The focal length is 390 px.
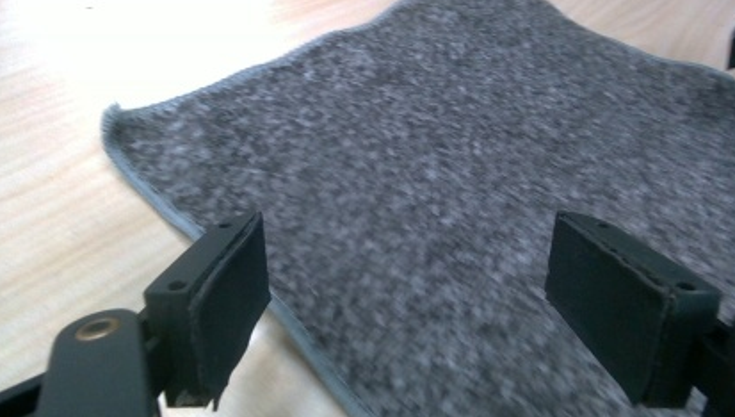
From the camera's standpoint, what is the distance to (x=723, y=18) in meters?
0.324

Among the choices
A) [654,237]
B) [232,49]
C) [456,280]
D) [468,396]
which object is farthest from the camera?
[232,49]

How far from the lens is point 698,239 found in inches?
6.91

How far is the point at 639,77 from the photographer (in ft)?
0.823

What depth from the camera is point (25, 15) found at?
0.201 m

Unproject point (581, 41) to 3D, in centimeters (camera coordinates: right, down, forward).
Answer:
(14.9, -11.6, 26.7)

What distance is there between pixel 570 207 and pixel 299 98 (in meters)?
0.139

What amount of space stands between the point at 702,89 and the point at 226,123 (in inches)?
11.70

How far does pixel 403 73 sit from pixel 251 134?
0.093 m

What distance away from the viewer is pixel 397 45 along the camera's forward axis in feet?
0.764

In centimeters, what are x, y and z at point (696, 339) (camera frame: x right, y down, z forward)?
(5.4, 2.2, 6.3)

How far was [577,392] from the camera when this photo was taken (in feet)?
0.417

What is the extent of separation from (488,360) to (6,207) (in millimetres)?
179

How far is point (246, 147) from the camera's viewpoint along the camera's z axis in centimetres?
17.1

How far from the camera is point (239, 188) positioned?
157 millimetres

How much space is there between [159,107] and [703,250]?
256 mm

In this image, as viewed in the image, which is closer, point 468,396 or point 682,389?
point 682,389

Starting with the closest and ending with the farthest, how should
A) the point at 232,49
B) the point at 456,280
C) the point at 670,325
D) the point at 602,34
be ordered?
the point at 670,325 < the point at 456,280 < the point at 232,49 < the point at 602,34

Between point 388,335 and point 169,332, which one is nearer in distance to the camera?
point 169,332

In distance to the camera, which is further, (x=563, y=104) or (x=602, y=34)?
(x=602, y=34)

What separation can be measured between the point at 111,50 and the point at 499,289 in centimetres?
21.6

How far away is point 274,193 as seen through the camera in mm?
158

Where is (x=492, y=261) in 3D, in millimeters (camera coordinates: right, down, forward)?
(49, 21, 152)
